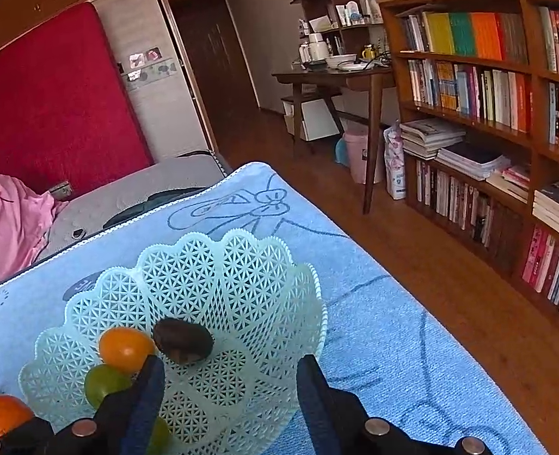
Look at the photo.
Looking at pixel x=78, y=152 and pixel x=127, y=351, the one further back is pixel x=78, y=152.
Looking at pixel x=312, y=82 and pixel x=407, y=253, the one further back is pixel x=312, y=82.
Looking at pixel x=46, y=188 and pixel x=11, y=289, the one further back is pixel x=46, y=188.
